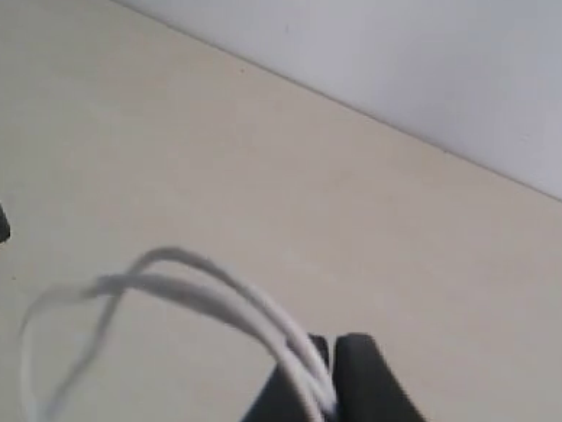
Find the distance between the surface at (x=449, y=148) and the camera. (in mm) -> 559 mm
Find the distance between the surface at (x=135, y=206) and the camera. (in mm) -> 493 mm
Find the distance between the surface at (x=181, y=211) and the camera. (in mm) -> 494 mm
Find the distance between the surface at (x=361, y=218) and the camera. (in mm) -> 509 mm
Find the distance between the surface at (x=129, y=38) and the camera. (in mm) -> 619 mm
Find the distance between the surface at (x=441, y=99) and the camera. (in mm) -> 528 mm
